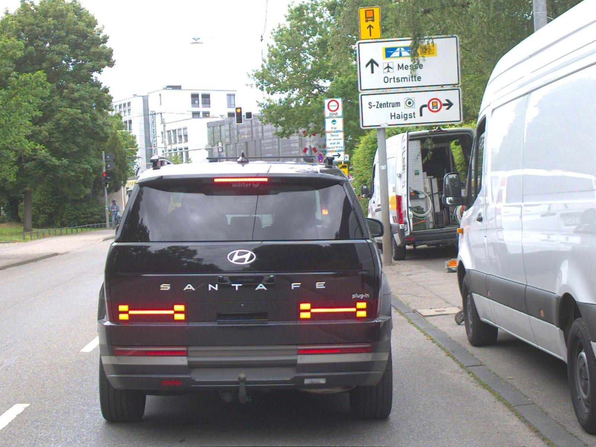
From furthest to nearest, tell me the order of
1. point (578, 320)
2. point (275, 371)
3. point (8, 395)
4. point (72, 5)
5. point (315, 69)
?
point (315, 69) > point (72, 5) > point (8, 395) > point (578, 320) > point (275, 371)

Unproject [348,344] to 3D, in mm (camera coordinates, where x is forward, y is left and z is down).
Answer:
(7465, -292, 704)

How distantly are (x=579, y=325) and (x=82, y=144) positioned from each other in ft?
178

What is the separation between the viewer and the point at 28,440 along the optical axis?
7.85m

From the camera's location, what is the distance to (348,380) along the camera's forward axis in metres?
7.46

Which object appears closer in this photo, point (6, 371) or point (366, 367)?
point (366, 367)

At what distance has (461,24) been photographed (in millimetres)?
29188

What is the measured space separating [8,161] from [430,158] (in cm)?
1821

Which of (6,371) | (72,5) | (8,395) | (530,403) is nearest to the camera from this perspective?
(530,403)

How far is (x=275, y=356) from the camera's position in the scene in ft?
24.5

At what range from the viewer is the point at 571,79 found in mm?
7932

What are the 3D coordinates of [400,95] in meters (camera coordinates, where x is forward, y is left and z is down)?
(25.13, -2.01, -2.50)

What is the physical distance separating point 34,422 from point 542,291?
357 cm

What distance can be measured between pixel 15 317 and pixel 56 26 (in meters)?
46.1

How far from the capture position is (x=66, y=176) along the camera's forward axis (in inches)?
2495

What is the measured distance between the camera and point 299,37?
208 feet

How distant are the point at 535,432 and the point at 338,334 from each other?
154 cm

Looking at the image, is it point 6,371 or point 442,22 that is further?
point 442,22

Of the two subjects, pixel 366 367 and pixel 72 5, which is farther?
pixel 72 5

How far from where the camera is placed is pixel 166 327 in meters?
7.43

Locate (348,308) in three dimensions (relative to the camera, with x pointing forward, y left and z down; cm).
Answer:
(745, -29, 49)

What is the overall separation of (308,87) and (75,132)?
40.1ft

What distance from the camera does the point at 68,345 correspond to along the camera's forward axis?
12.9m
